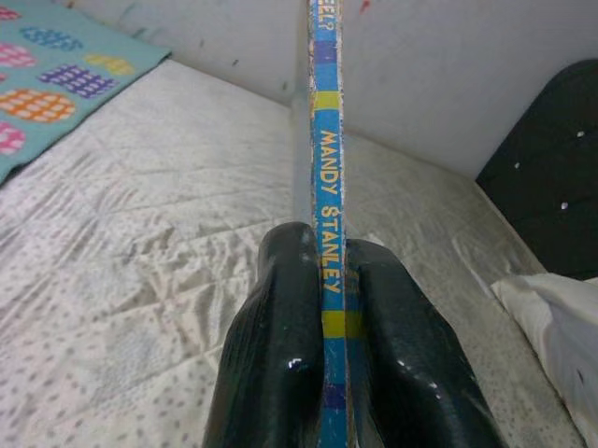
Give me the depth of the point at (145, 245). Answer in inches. About 22.4 inches
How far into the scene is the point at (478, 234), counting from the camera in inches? About 43.6 inches
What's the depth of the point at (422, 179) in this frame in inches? About 50.5 inches
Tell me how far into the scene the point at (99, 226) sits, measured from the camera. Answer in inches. About 22.1 inches
